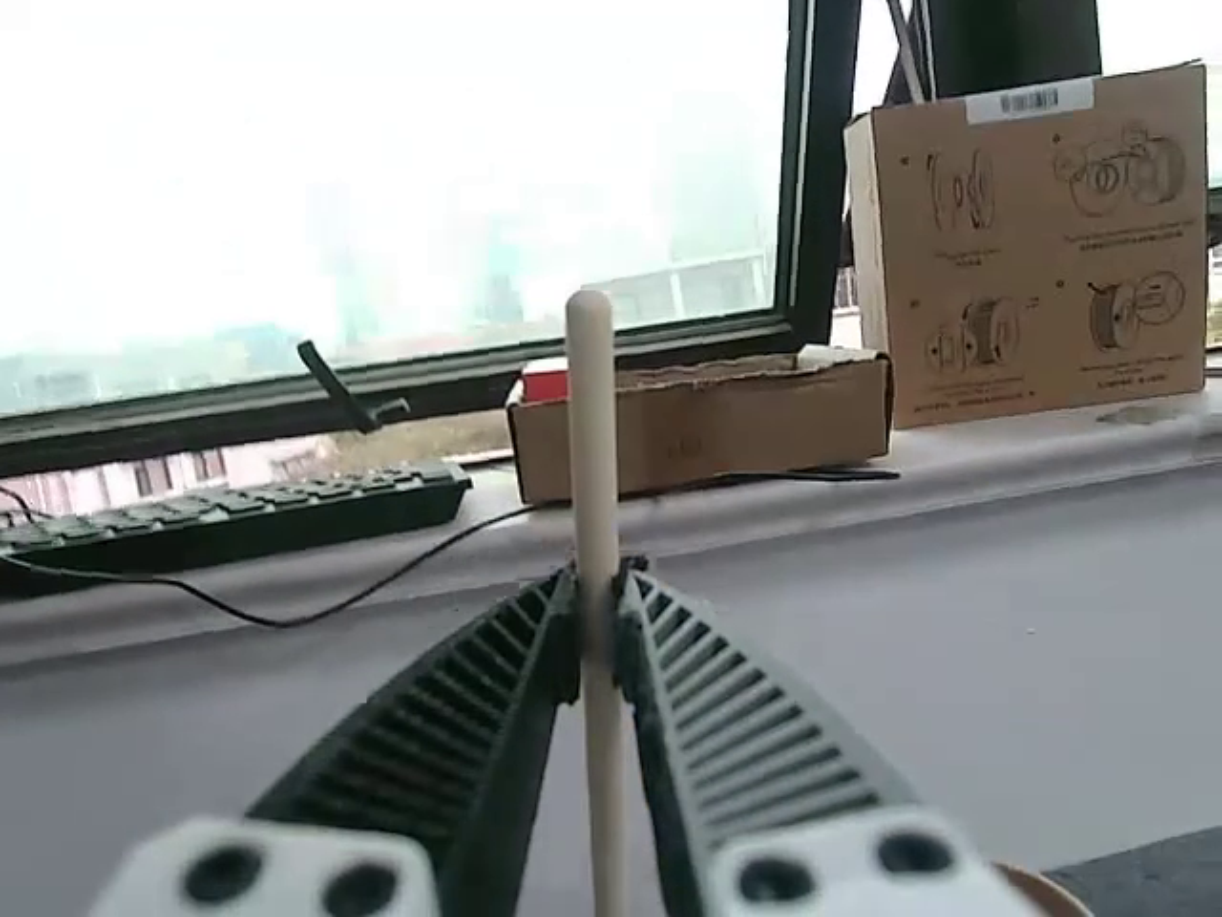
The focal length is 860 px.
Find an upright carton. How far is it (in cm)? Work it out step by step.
Position in the image: (1041, 237)
Endpoints: (1019, 89), (1058, 408)
Span in the image = sqrt((1058 - 1019)^2 + (408 - 89)^2) = 321 px
Real span: about 17.8 cm
Distance = focal length * real span / span in the image = 860 * 17.8 / 321 = 47.7 cm
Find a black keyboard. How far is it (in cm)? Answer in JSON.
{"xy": [230, 512], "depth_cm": 39.6}
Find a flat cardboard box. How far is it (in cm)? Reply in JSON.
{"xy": [726, 426], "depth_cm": 41.1}
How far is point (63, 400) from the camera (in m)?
0.729
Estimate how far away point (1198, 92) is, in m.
0.467
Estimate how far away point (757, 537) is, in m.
0.428
